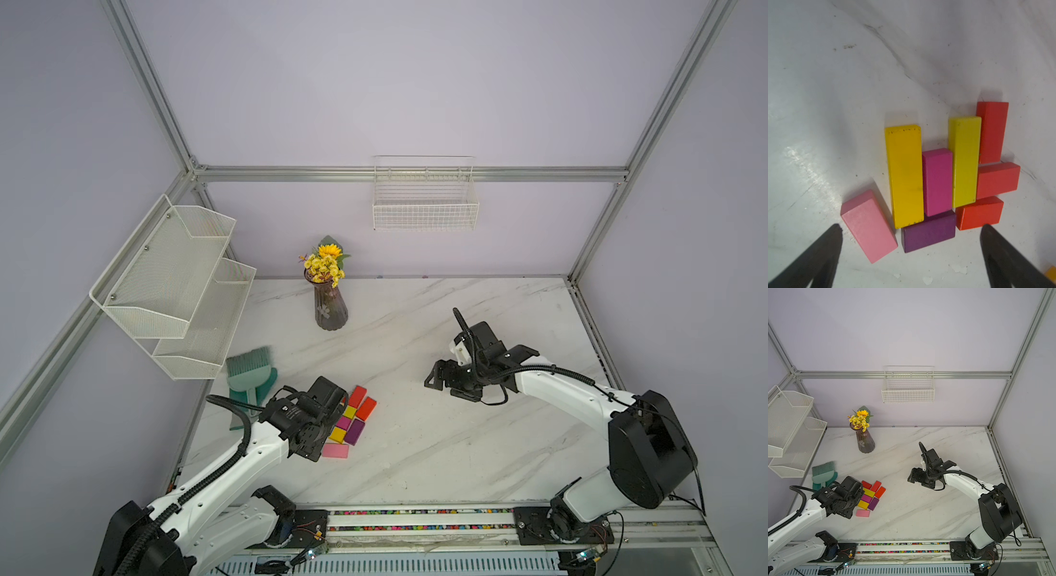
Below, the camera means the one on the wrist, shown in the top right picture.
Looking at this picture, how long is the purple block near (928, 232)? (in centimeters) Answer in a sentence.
The object referred to as the purple block near (928, 232) is roughly 6.1 centimeters long.

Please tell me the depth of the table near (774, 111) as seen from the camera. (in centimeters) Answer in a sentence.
From the viewpoint of this photo, the table near (774, 111) is 11.5 centimeters away.

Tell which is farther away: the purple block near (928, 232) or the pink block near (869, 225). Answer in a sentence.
In this photo, of the purple block near (928, 232) and the pink block near (869, 225), the more distant one is the purple block.

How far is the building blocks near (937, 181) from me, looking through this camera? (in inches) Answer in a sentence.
The camera is separated from the building blocks near (937, 181) by 6.1 inches.

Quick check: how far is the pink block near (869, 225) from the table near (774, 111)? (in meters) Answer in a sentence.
The 3D distance between the pink block near (869, 225) and the table near (774, 111) comes to 0.111 meters.

